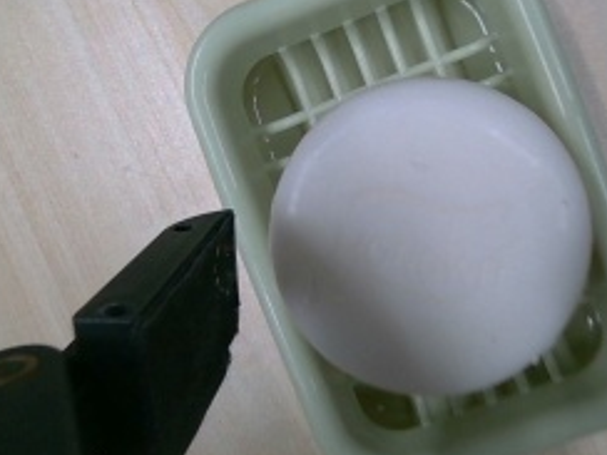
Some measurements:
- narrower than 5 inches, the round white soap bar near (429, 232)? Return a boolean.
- True
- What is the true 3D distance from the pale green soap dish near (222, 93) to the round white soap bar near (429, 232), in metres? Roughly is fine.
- Approx. 0.06 metres.
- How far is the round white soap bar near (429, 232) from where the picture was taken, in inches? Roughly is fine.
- Approx. 4 inches.
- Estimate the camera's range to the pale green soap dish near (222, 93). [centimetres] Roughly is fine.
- Approx. 13 centimetres.
